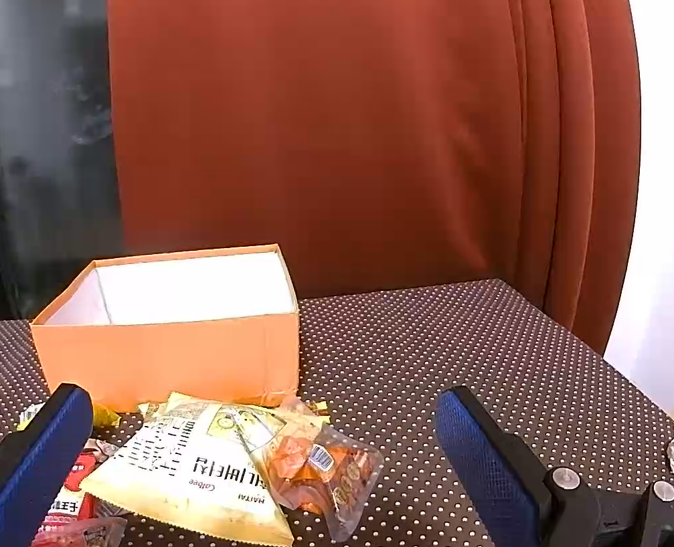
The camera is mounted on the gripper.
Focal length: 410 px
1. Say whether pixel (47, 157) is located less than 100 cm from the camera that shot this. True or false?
true
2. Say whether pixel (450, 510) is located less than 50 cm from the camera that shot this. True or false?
true
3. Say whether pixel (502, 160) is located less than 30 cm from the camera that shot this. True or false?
false
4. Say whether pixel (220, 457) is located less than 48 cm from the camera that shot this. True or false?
true
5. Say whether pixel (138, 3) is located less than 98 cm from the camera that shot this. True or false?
true
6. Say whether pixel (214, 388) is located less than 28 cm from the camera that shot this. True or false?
false
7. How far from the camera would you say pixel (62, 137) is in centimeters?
I'd say 65.5 cm.
